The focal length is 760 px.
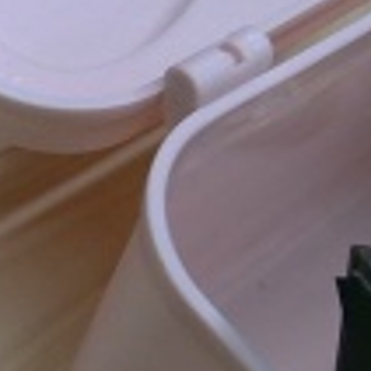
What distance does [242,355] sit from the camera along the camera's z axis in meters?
0.112

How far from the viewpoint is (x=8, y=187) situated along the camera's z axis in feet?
0.858

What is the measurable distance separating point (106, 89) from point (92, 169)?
0.135 metres

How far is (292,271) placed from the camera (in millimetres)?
276

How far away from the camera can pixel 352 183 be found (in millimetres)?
304

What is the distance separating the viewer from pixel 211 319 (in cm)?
11.3

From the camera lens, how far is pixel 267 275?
272 millimetres

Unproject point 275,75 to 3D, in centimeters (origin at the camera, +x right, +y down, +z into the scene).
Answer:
(1.6, -2.0, 14.5)

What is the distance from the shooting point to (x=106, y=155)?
0.929 feet

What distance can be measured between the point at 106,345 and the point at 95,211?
11.8 cm

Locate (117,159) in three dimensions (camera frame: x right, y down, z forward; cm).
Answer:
(-2.6, -0.9, 28.4)

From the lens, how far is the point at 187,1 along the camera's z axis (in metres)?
0.191

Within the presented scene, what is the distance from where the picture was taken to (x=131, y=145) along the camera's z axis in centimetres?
29.0

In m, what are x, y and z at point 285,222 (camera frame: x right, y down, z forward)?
(0.035, 0.014, 0.283)

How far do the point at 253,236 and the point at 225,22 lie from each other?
0.109 metres
